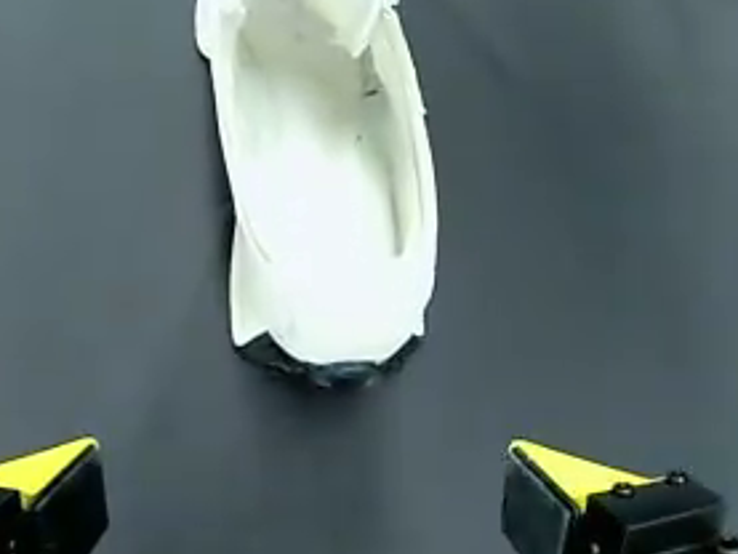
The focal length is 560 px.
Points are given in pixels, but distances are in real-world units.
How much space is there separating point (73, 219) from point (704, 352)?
14.72 inches

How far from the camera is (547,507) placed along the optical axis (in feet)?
0.306

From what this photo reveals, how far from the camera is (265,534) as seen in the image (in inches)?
9.73

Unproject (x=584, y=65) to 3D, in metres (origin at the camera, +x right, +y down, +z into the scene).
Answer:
(0.145, -0.136, 0.331)

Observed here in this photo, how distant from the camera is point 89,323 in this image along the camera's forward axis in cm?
25.5

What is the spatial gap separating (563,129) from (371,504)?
0.237 m

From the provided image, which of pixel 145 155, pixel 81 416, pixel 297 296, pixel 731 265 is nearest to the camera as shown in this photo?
pixel 297 296

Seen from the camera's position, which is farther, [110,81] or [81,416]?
[110,81]

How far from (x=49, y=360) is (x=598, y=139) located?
33.6cm

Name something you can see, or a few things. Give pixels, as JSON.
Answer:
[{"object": "shoe", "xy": [326, 139]}]

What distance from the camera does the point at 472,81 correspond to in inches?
12.38

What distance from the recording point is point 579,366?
0.941ft

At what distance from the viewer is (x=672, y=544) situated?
0.070 m

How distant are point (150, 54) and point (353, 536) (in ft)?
0.939

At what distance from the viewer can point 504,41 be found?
1.066 feet

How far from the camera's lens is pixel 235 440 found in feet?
0.835

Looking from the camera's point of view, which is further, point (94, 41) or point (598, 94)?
point (598, 94)

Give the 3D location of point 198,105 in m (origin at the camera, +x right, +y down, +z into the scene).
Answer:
(-0.093, -0.095, 0.287)
